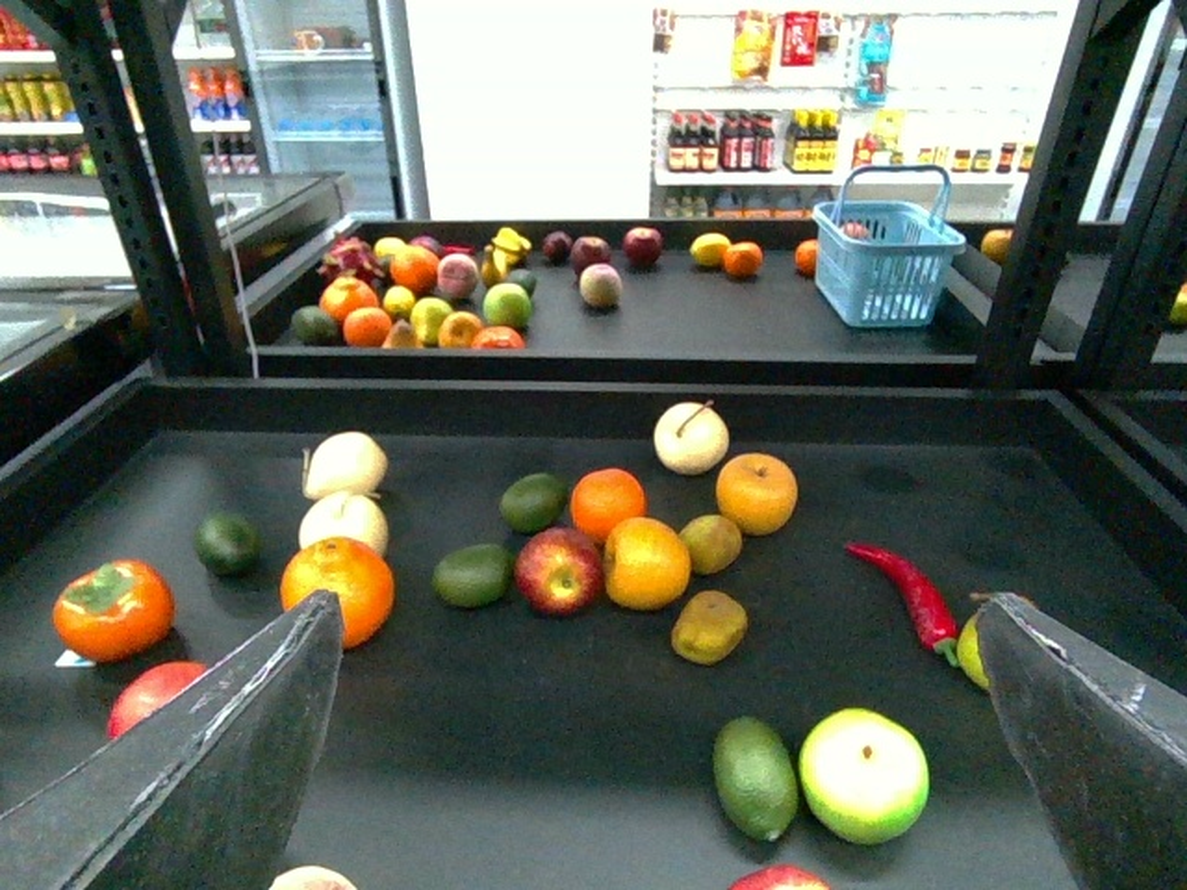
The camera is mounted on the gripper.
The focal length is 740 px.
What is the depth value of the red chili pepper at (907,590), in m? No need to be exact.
0.70 m
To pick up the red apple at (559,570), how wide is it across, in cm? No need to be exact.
8 cm
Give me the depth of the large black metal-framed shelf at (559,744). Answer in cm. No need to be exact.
58 cm
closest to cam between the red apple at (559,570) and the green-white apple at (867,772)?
The green-white apple
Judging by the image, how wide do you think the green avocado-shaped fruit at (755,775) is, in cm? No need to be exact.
6 cm
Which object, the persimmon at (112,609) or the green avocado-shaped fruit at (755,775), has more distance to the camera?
The persimmon
